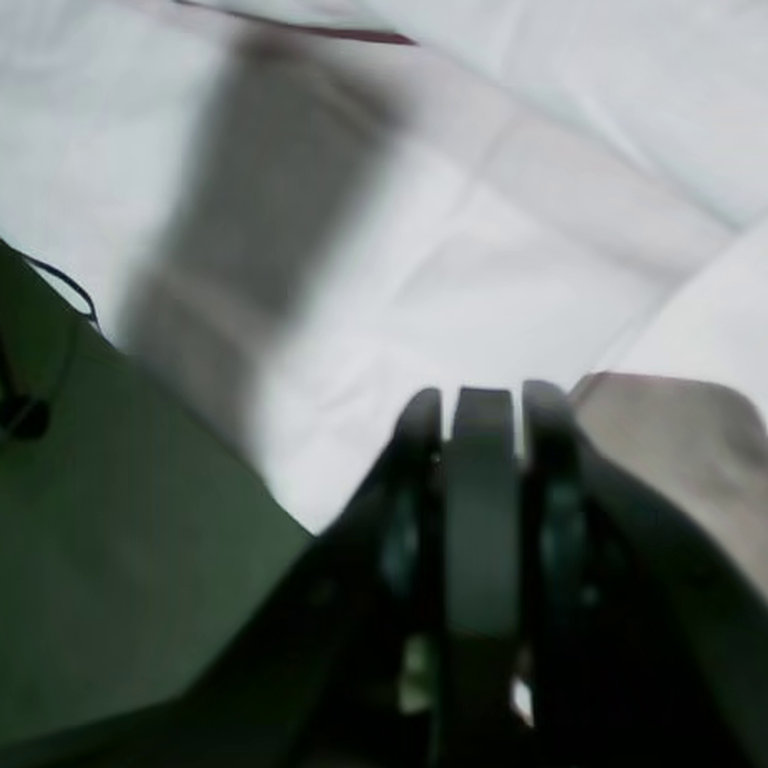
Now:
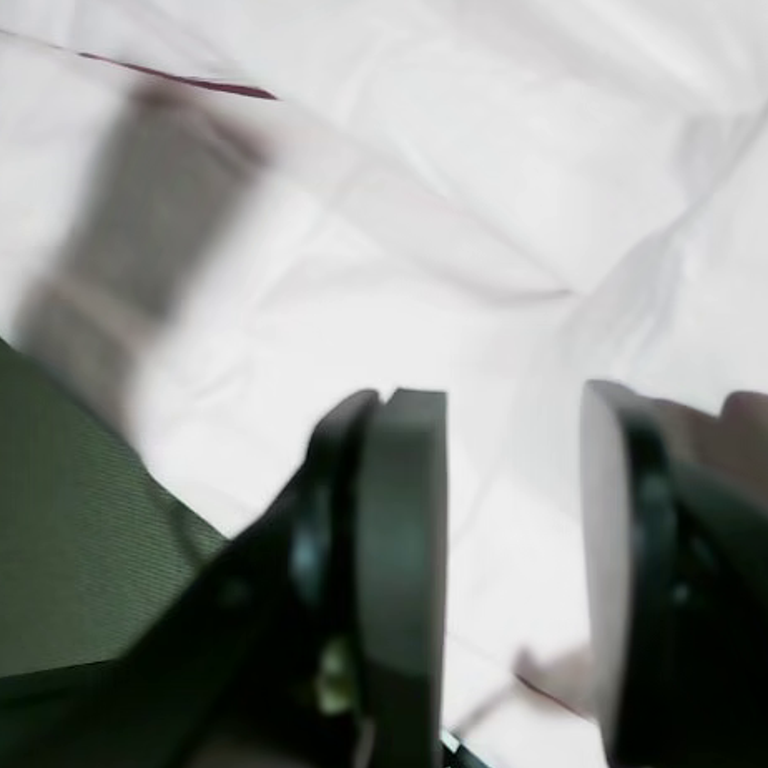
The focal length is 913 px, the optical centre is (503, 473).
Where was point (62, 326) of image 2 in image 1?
[170, 327]
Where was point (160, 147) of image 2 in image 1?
[272, 110]
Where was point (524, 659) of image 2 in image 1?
hidden
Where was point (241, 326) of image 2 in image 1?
[375, 325]
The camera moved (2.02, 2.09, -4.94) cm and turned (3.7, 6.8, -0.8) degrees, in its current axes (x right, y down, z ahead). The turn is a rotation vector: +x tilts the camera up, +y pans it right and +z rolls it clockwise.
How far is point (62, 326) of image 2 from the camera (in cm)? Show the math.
In image 1: (170, 327)
Lens distortion: small
Without the rotation = (170, 327) rotated by (-3.7, -6.8, 0.8) degrees = (46, 375)
Disparity in y = 375 - 326 = 49 px
Pixels from centre = 375 - 473 = -98 px
Depth = (focal length * move down - pixels from centre * move ahead) / disparity = (913 * 2.09 - (-98) * (-4.94)) / 49 = (1908.17 - 484.12) / 49 = 1424.05 / 49 = 29.1 cm
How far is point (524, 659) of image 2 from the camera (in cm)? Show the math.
In image 1: hidden, so can't triangulate
Estimated depth: about 24.0 cm
